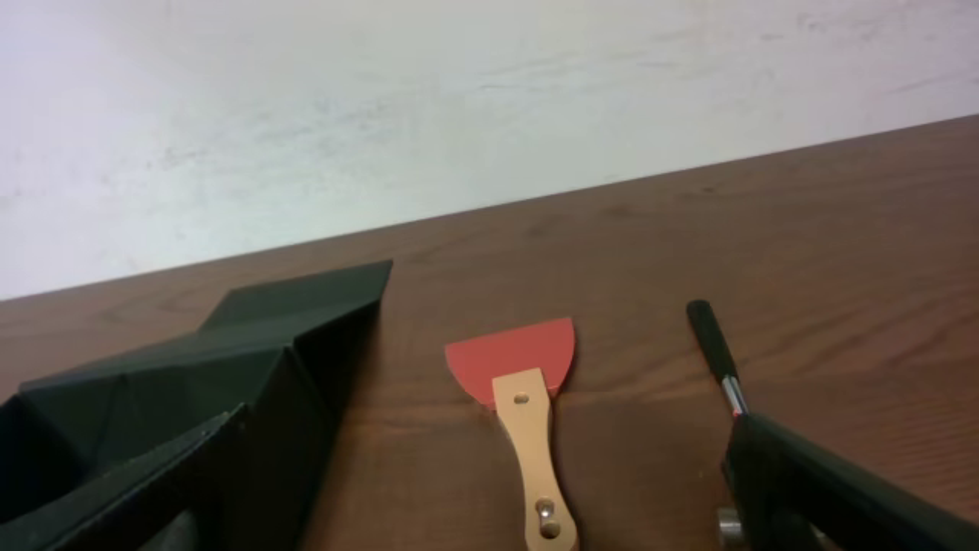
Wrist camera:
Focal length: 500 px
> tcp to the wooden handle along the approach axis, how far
18.6 centimetres
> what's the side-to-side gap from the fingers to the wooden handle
Right: 2.3 centimetres
